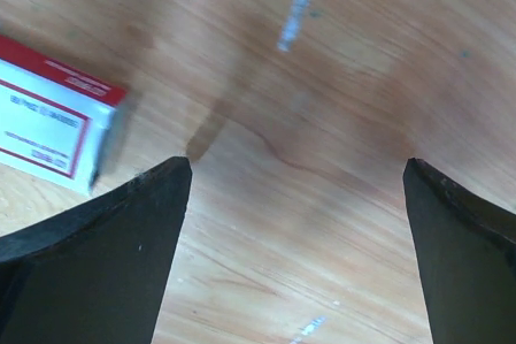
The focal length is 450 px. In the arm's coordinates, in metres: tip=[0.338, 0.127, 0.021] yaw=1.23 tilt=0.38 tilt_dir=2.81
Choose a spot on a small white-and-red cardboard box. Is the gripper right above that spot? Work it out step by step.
Small white-and-red cardboard box: at (28, 112)
Going straight down, the gripper lands at: (296, 159)
Gap right in the picture ~ -0.079 m
Gap up in the picture ~ 0.024 m
Picture right, in the arm's axes = (cos(yaw), sin(yaw)) = (cos(1.23), sin(1.23)) = (0.334, 0.942)
Picture up, in the arm's axes = (-sin(yaw), cos(yaw)) = (-0.942, 0.334)
Move = gap right * picture right + gap up * picture up = -0.079 * (0.334, 0.942) + 0.024 * (-0.942, 0.334) = (-0.049, -0.066) m
Target = tip + move = (0.338, 0.127) + (-0.049, -0.066) = (0.289, 0.061) m
Length of the move = sqrt((-0.049)**2 + (-0.066)**2) = 0.082 m
Lined up (within 0.02 m)? 0.082 >= 0.02, so no
